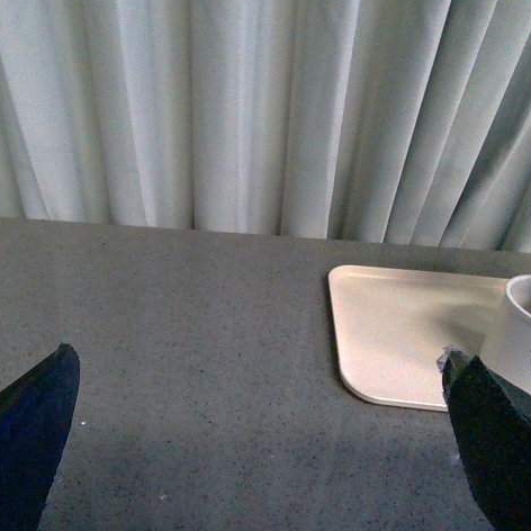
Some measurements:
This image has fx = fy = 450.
- tool tip to the mug located at (x=528, y=350), distance please
Roughly is fine.
- 14 in
